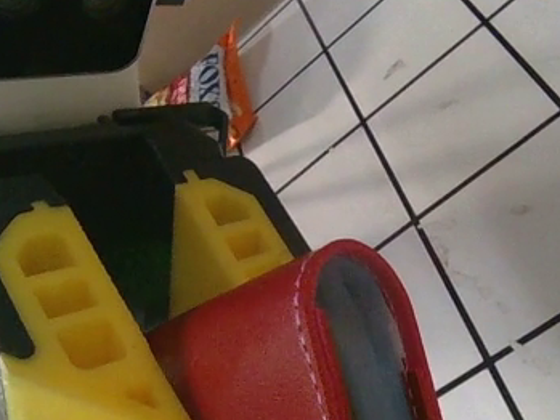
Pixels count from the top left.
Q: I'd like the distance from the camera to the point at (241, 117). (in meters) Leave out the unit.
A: 0.514
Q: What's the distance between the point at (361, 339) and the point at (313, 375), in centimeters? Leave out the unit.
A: 1.6
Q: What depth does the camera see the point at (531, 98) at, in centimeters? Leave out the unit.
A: 34.5
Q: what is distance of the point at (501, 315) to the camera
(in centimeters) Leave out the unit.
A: 29.5
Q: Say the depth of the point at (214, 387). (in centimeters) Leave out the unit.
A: 11.1
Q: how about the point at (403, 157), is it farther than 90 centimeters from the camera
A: No
